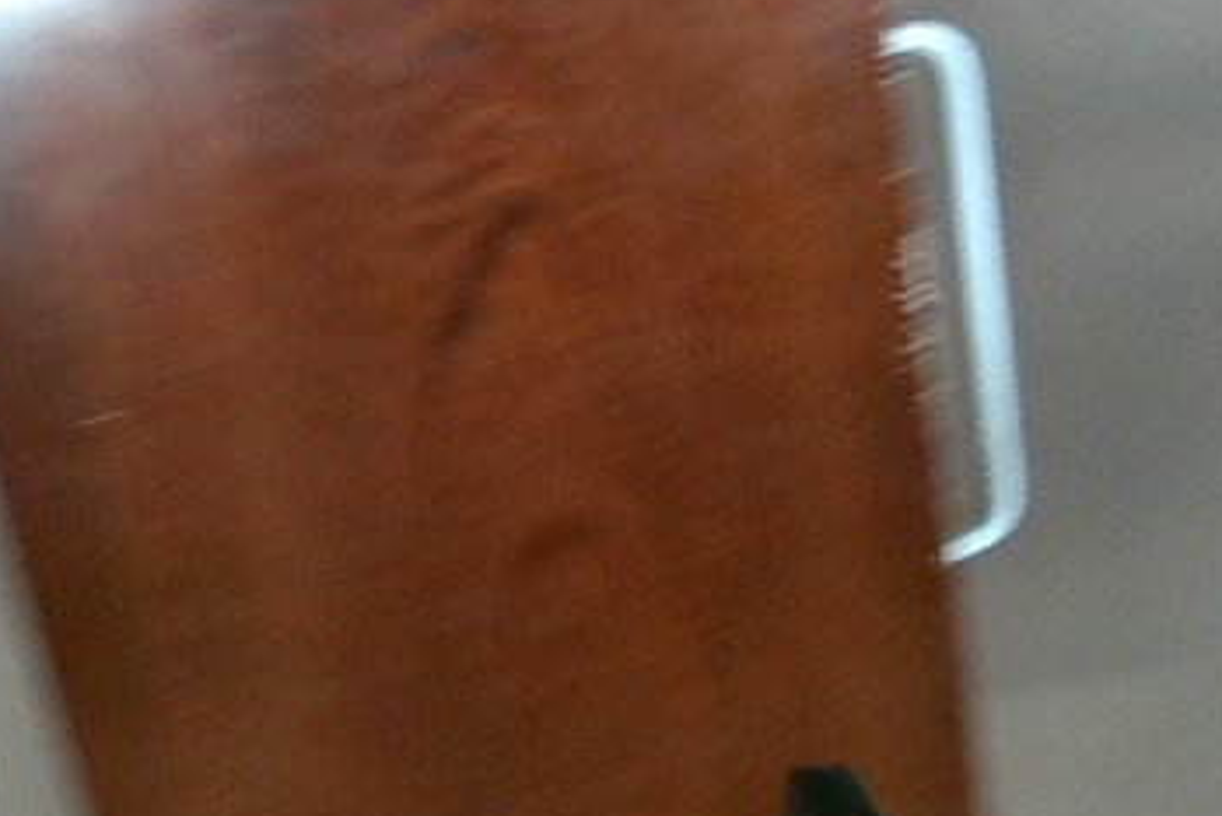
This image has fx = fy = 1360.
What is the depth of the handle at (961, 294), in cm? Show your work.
Real span ≈ 16.2 cm
Endpoints: (930, 24), (991, 545)
Span in pixels = √((991 - 930)² + (545 - 24)²) = 525 px
Distance = focal length × real span / span in pixels = 1360 × 16.2 / 525 = 42.0 cm
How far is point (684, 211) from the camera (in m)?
0.348
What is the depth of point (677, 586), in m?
0.370
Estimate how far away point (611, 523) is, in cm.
36.7
